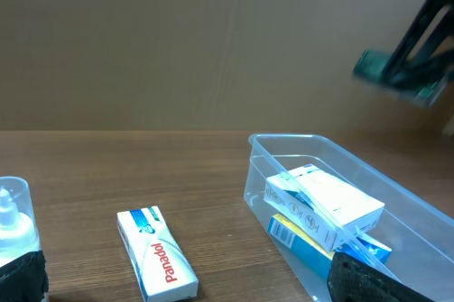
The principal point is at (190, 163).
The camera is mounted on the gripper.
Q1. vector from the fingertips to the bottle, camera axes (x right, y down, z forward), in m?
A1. (-0.116, -0.010, 0.087)

